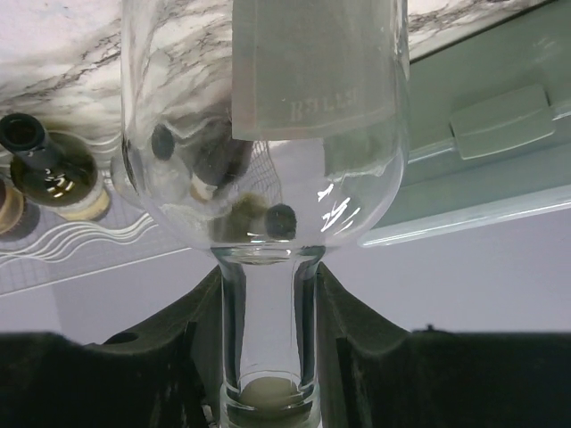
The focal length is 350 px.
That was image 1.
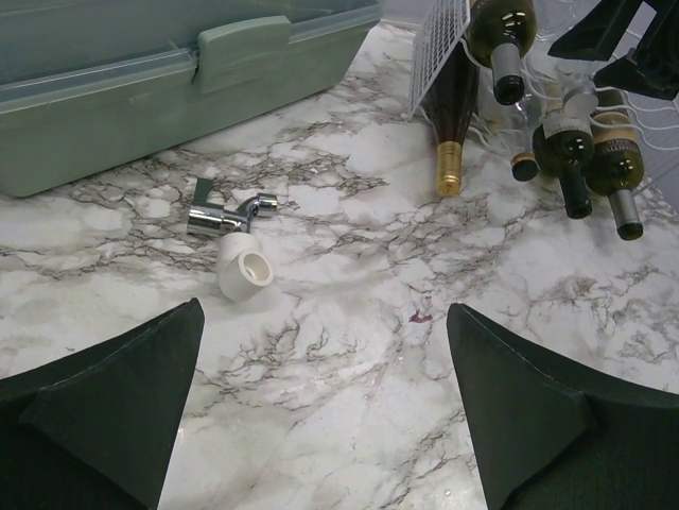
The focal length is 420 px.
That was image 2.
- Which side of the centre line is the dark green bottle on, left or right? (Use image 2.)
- Right.
